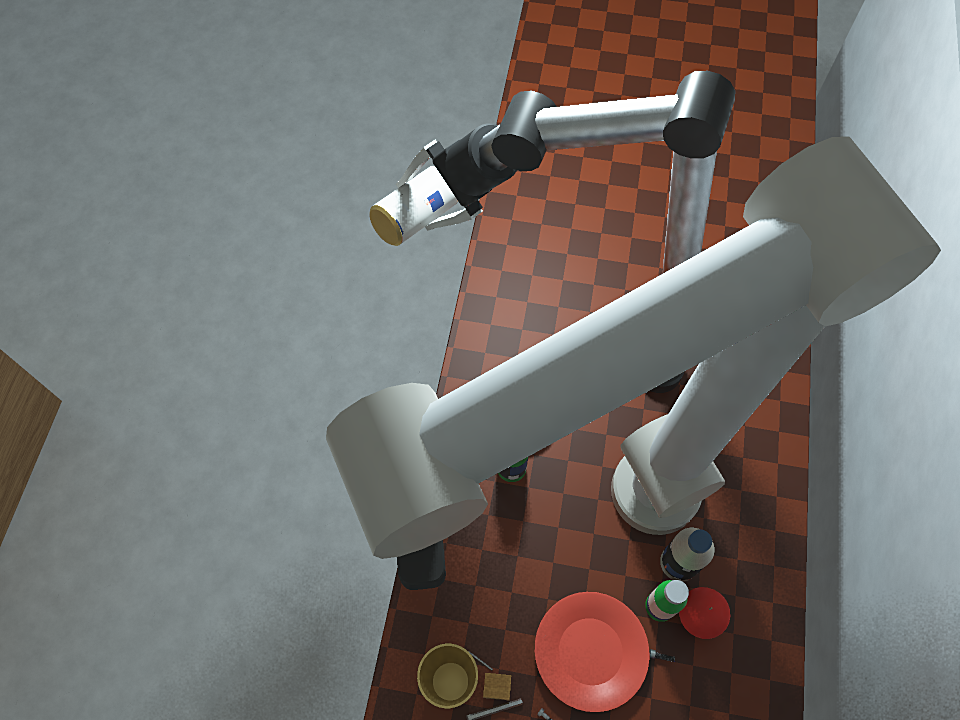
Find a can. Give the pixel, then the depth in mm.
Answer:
(411, 207), 1184 mm

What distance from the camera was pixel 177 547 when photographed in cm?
214.2

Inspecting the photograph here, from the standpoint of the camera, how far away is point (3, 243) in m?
2.533

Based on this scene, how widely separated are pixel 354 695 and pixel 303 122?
5.690ft

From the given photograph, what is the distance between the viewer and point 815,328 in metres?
0.754

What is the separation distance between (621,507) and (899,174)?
2.438ft

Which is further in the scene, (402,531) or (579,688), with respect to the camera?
(579,688)

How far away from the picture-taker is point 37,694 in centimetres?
199.7

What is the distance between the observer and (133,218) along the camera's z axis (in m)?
2.568

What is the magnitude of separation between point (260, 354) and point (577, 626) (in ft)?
4.681

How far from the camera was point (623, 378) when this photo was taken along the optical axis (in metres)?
0.670

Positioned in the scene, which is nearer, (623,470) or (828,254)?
(828,254)

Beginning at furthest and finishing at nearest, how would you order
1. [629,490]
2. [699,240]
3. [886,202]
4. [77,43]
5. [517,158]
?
1. [77,43]
2. [629,490]
3. [699,240]
4. [517,158]
5. [886,202]

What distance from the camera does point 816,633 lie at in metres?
1.465

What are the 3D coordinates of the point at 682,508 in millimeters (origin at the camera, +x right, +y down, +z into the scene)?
(287, 210, 1201)

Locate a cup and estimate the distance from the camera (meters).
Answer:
(447, 675), 1.201 meters

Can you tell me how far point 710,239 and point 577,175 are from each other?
27.0cm

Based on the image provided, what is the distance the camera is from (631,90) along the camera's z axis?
1661 mm

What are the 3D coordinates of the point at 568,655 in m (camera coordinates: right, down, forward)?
(0.126, 0.422, 1.211)
